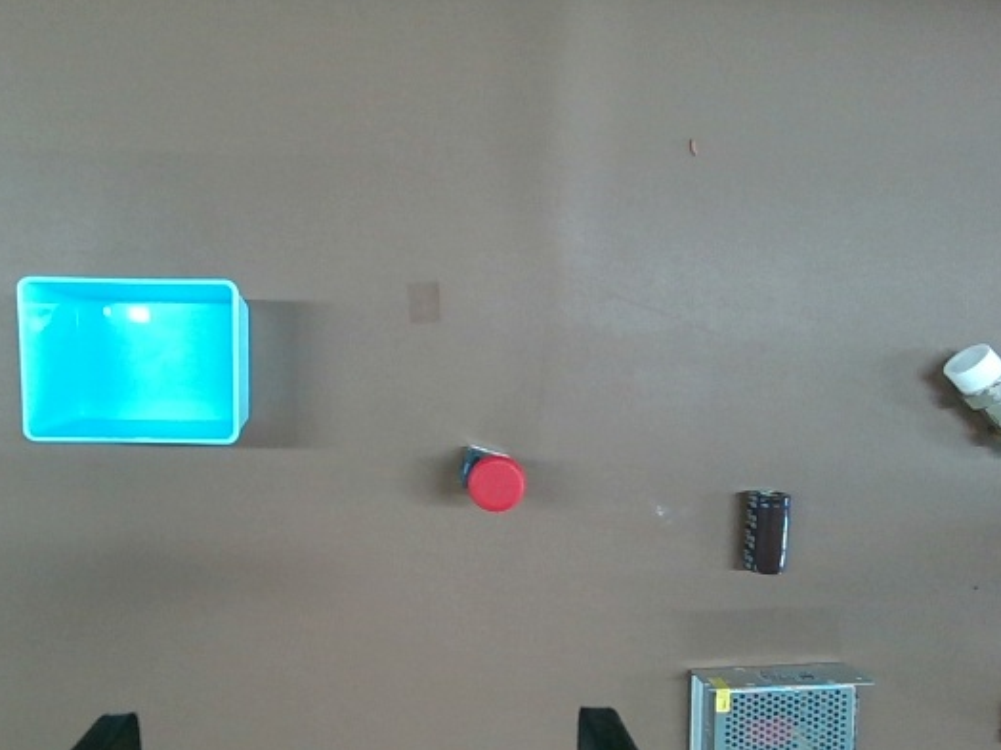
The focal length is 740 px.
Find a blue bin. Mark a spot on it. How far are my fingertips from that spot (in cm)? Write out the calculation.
Where the fingertips would meet: at (364, 728), depth ~ 16.4 cm
Blue bin: at (127, 359), depth ~ 55.6 cm
Forward = object depth - fingertip depth = 55.6 - 16.4 = 39.2 cm
Right of the fingertips ~ -20.4 cm
Down from the fingertips ~ -13.0 cm
Distance = sqrt(forward**2 + right**2 + down**2) = sqrt(39.2**2 + (-20.4)**2 + (-13.0)**2) = 46.1 cm
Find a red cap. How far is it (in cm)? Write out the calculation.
Position in the image: (495, 478)
Edges: (470, 470), (522, 496)
Apparent span = sqrt((522 - 470)**2 + (496 - 470)**2) = 58 px
Physical span ~ 3.9 cm
Depth = focal length * physical span / apparent span = 740 * 3.9 / 58 = 49.8 cm
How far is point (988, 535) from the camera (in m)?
0.59
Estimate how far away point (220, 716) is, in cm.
59.2
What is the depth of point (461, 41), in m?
0.53
